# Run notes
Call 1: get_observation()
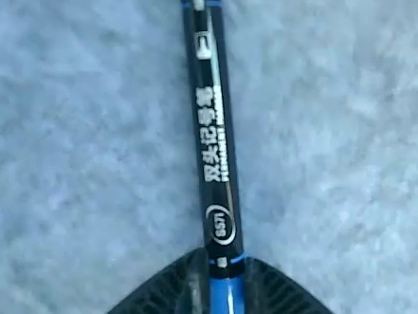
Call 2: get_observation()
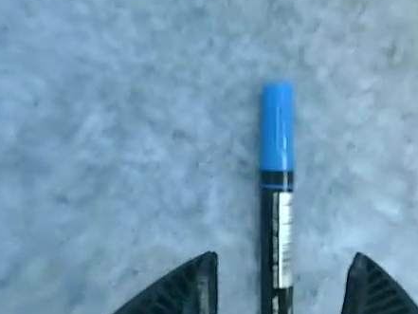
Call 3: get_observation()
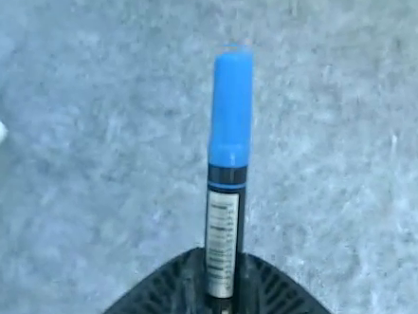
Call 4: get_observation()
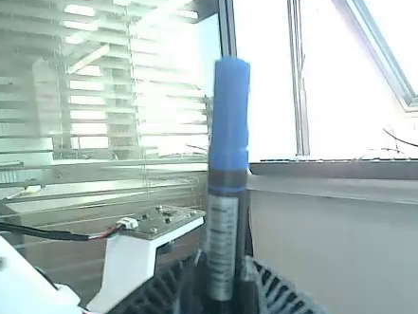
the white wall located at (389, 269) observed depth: 0.552 m.
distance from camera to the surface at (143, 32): 0.755 m.
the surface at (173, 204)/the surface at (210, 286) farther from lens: The surface at (173, 204).
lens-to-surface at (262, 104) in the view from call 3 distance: 0.194 m.
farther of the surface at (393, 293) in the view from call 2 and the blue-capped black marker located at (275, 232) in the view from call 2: The blue-capped black marker located at (275, 232) in the view from call 2.
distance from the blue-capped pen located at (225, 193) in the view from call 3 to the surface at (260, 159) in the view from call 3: 0.082 m.
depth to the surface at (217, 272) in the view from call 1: 0.112 m.
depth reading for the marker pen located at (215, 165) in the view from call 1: 0.112 m.
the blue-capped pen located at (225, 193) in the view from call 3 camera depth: 0.115 m.
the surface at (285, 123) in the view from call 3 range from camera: 0.193 m.
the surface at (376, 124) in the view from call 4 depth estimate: 0.971 m.
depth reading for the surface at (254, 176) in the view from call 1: 0.120 m.
